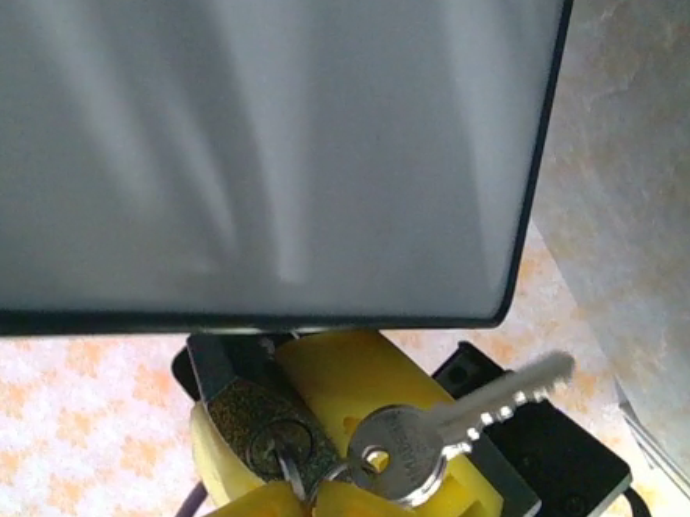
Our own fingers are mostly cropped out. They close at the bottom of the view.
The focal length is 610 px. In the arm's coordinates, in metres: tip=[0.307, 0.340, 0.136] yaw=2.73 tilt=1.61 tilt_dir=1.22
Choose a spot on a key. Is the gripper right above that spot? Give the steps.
Key: at (409, 444)
Spot straight below the gripper: right of the picture
Gap right in the picture: about 0.013 m (measured in the arm's xy plane; from this camera angle, the point appears left of the landing spot)
Gap up in the picture: about -0.019 m
Picture right, in the arm's axes = (cos(yaw), sin(yaw)) = (cos(2.73), sin(2.73)) = (-0.916, 0.400)
Picture up, in the arm's axes = (-sin(yaw), cos(yaw)) = (-0.400, -0.916)
Move = gap right * picture right + gap up * picture up = 0.013 * (-0.916, 0.400) + (-0.019) * (-0.400, -0.916) = (-0.004, 0.023) m
Goal = tip + move = (0.307, 0.340) + (-0.004, 0.023) = (0.303, 0.363) m
Distance to move = sqrt((-0.004)^2 + 0.023^2) = 0.023 m
Lined up (within 0.02 m)? 0.023 >= 0.02, so no
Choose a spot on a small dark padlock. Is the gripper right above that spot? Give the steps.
Small dark padlock: at (250, 417)
Spot straight below the gripper: right of the picture
Gap right in the picture: about -0.009 m
Gap up in the picture: about -0.018 m
Picture right, in the arm's axes = (cos(yaw), sin(yaw)) = (cos(2.73), sin(2.73)) = (-0.916, 0.400)
Picture up, in the arm's axes = (-sin(yaw), cos(yaw)) = (-0.400, -0.916)
Move = gap right * picture right + gap up * picture up = -0.009 * (-0.916, 0.400) + (-0.018) * (-0.400, -0.916) = (0.015, 0.013) m
Goal = tip + move = (0.307, 0.340) + (0.015, 0.013) = (0.322, 0.353) m
Distance to move = sqrt(0.015^2 + 0.013^2) = 0.01985 m
Lined up (within 0.02 m)? 0.01985 < 0.02, so yes
